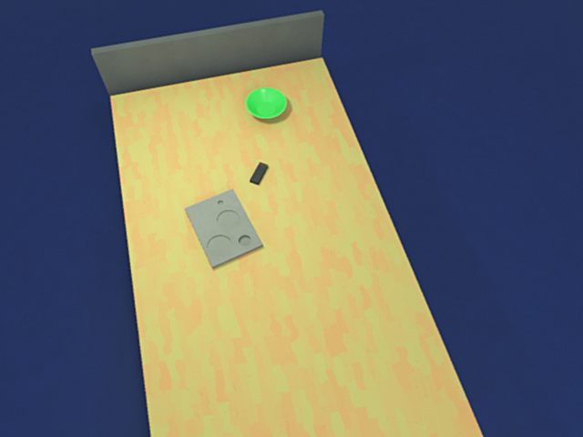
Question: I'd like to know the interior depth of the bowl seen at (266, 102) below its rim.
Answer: about 0.023 m

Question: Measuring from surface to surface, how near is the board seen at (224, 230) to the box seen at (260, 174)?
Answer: about 0.045 m

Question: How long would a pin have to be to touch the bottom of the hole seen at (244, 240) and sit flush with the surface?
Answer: about 0.007 m

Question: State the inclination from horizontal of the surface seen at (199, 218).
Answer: about 0°

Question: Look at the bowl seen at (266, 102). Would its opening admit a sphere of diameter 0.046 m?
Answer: yes

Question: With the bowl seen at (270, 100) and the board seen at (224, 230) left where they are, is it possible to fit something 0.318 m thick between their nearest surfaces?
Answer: no

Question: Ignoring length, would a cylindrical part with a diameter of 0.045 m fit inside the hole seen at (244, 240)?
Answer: no

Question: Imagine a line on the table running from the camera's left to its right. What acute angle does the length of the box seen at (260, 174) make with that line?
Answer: about 67°

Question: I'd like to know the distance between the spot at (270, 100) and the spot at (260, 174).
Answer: about 0.234 m

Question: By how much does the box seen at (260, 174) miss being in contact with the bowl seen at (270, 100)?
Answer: about 0.120 m

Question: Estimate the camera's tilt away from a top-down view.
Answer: about 30°

